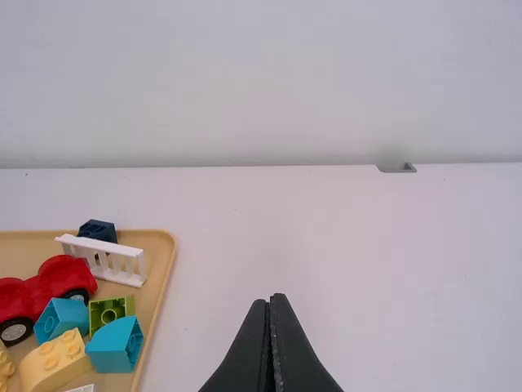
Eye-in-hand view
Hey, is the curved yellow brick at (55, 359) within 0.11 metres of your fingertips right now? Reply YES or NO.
NO

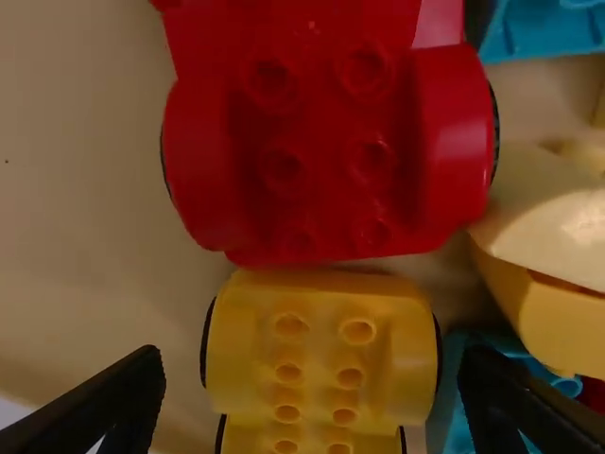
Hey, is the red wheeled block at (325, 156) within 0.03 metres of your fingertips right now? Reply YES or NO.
NO

